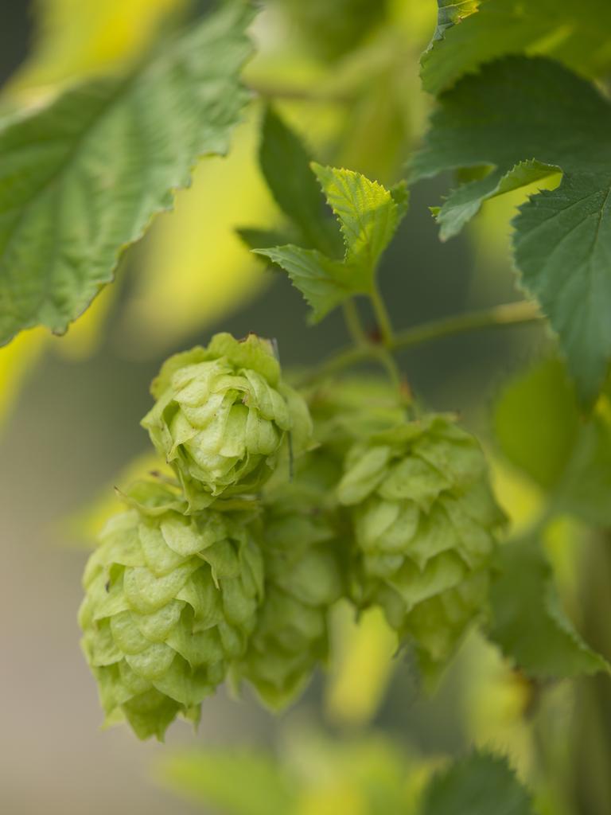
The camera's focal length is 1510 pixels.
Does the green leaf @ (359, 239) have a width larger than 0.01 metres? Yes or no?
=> yes
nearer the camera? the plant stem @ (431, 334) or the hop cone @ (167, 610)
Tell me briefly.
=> Closer: the hop cone
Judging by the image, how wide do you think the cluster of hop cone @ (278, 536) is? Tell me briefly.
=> I'd say 0.070 metres.
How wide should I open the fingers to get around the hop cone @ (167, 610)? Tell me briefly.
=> It's about 0.027 metres across.
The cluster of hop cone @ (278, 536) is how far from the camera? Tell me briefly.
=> Estimated at 0.252 metres.
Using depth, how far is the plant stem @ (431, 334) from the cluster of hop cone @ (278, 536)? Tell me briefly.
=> Just about 0.056 metres.
